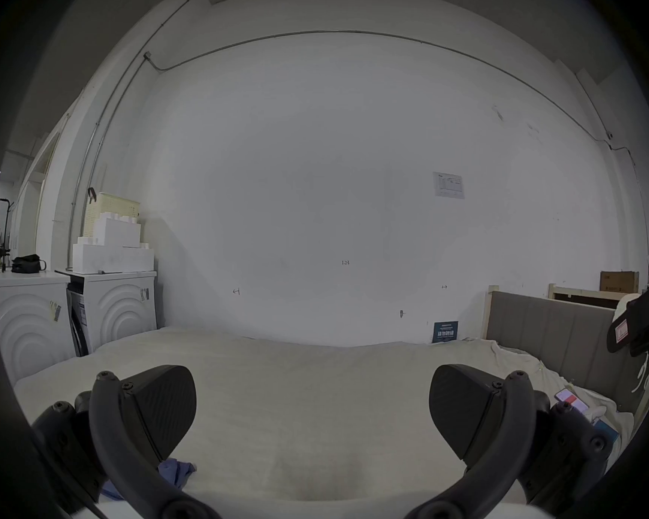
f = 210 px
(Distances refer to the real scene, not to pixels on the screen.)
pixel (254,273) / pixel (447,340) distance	126 cm
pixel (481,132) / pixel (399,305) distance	148 cm
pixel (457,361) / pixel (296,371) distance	74 cm
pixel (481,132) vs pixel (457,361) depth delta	36 cm
